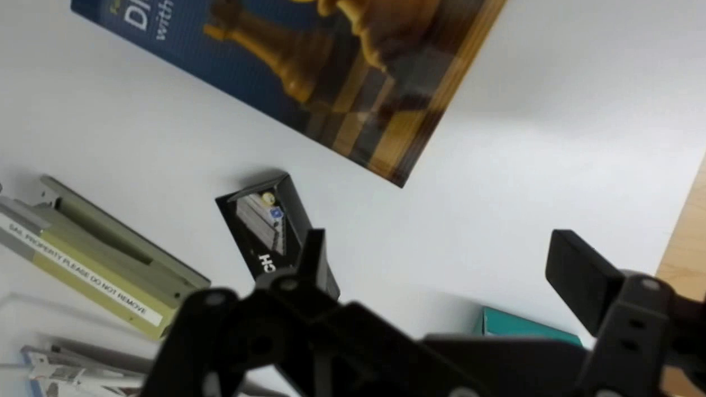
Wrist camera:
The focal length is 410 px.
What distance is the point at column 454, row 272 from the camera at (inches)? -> 13 in.
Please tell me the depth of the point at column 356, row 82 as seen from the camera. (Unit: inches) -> 10 in.
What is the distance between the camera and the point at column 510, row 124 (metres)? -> 0.27 m.
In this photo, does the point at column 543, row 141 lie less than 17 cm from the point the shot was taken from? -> No.
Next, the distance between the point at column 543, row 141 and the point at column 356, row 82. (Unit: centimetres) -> 13 cm.
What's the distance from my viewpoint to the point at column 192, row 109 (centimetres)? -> 32 cm.
